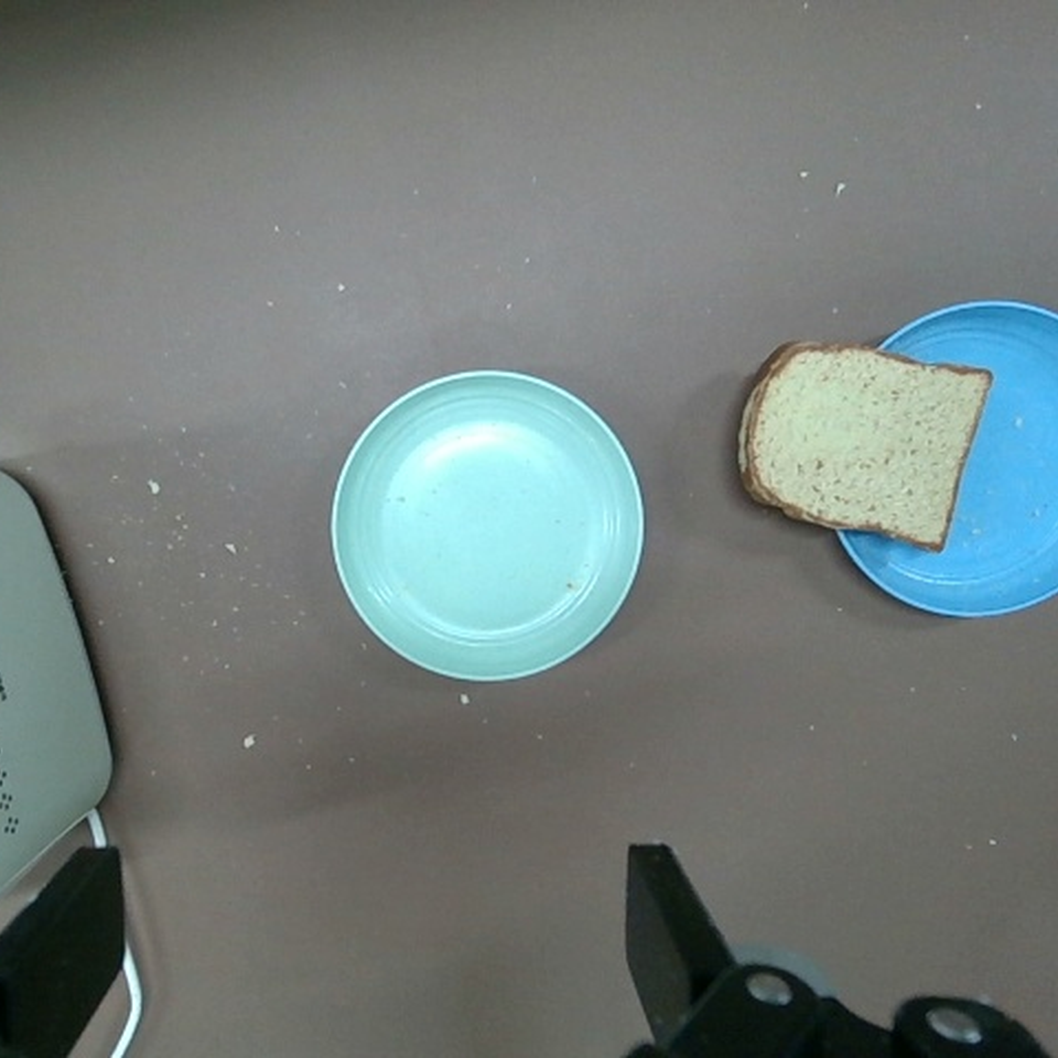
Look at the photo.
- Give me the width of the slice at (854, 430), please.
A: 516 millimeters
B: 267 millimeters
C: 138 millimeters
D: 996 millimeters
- C
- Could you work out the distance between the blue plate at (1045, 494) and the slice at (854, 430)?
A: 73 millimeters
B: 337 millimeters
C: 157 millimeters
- C
